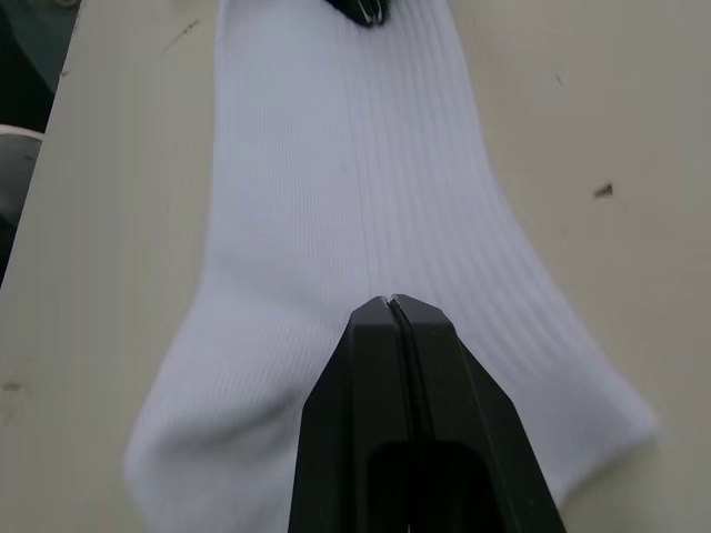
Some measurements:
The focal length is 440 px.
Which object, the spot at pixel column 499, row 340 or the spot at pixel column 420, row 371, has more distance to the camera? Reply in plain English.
The spot at pixel column 499, row 340 is the farther one.
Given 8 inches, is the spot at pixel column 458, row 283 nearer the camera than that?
Yes.
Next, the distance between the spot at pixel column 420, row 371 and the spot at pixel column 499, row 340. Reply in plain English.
Roughly 1.4 inches.
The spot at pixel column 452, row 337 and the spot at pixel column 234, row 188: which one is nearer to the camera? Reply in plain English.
The spot at pixel column 452, row 337, I think.
